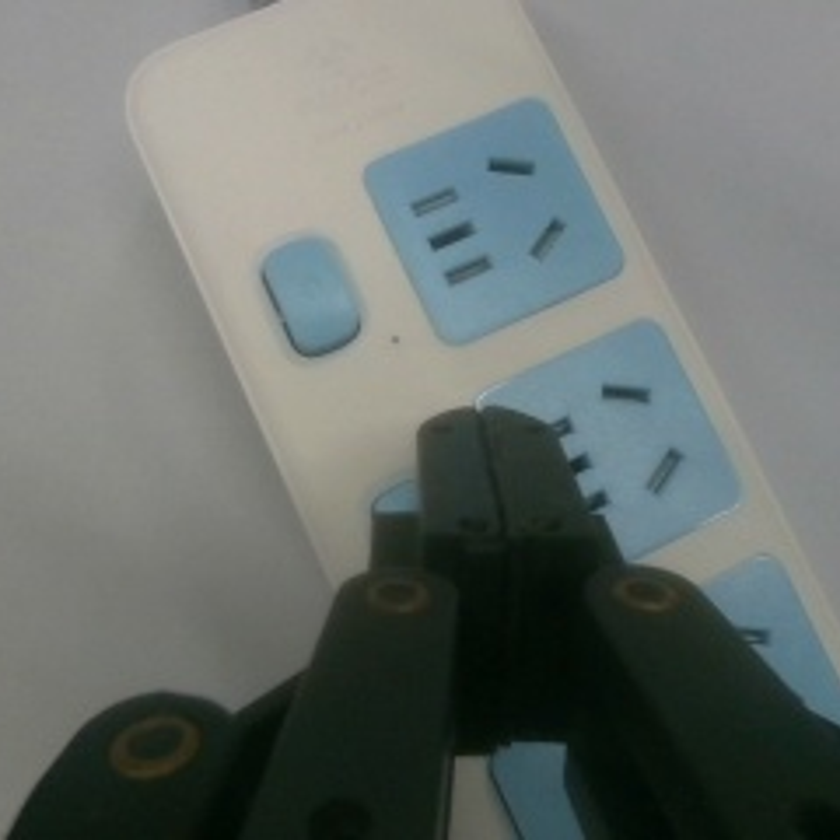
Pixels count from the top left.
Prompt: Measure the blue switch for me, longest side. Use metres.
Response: About 0.019m.

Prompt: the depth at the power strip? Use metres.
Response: About 0.123m.

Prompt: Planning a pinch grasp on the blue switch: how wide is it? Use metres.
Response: About 0.012m.

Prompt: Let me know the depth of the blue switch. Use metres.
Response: About 0.120m.

